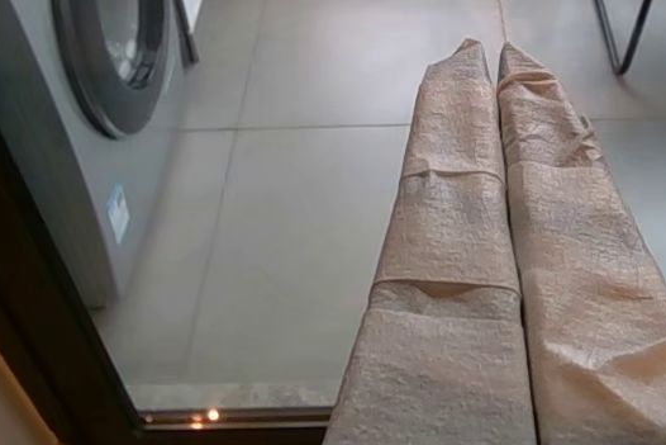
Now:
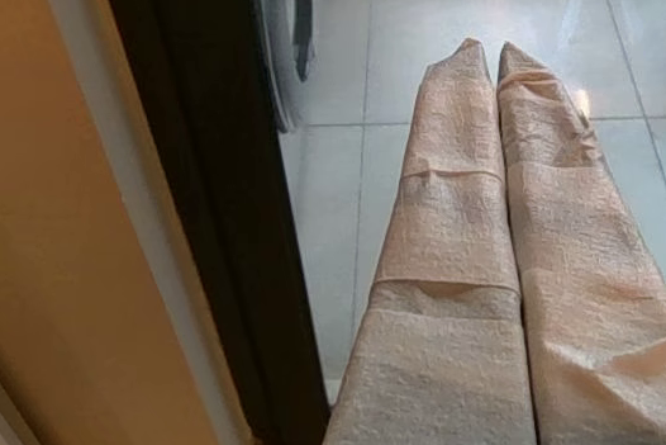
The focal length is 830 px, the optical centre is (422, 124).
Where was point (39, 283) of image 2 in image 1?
out of view
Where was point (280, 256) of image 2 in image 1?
[39, 264]
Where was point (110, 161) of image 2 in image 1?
out of view
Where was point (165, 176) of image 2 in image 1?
out of view
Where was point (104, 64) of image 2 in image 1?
out of view
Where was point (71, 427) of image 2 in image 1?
out of view
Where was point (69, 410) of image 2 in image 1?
out of view
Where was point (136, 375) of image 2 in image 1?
out of view
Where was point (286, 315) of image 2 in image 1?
[63, 322]
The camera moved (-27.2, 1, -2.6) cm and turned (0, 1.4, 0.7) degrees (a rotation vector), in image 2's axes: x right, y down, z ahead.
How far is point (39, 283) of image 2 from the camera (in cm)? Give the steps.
Same point in image 1: out of view, so can't triangulate
Estimated depth ≈ 76.7 cm
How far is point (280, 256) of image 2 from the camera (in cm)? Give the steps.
Same point in image 1: (39, 264)
Lens distortion: small
With the camera's turn undone = (39, 264) rotated by (0, -1.4, -0.7) degrees = (16, 270)
Shift in x = 16 − 280 = -264 px
Pixels from centre = 16 − 422 = -406 px
Depth = (focal length × move right − pixels from centre × move ahead) / shift = (830 × (-27.2) − (-406) × (-2.6)) / (-264) = (-22576 − 1055.6) / (-264) = -23631.6 / (-264) = 89.5 cm
